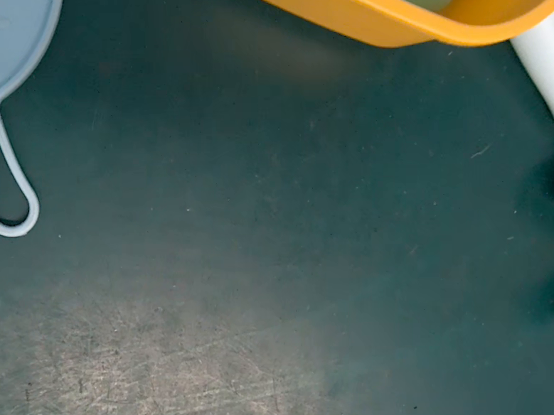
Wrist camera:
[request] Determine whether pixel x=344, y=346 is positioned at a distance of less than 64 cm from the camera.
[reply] yes
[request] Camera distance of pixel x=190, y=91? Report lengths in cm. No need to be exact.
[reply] 23 cm
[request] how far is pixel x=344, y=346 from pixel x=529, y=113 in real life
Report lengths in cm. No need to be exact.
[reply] 15 cm
